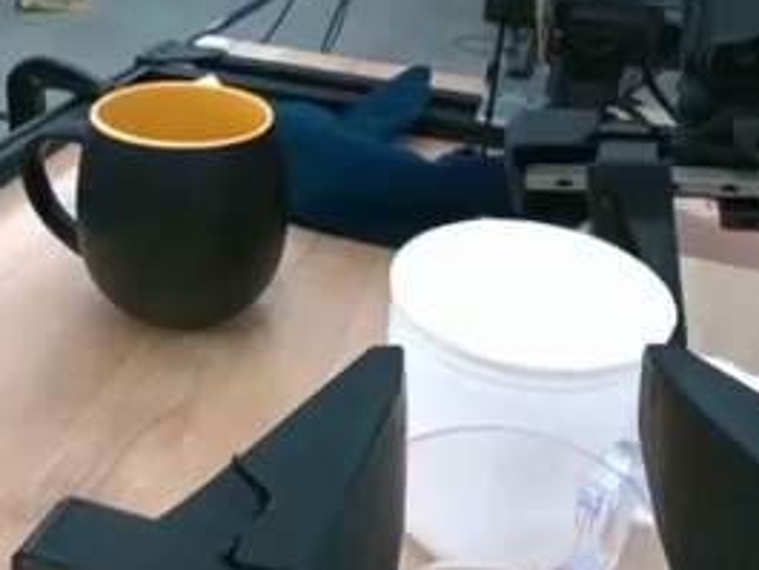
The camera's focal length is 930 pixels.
**Imagine wiping the image blank with a sideways stroke beginning at the left border. Does the dark mug vanish ahead of the centre point?
a: no b: yes**
b

**If a spotlight crossed the photo starting at the left edge, would it light the dark mug before or after lighting the centre?
a: after b: before**
b

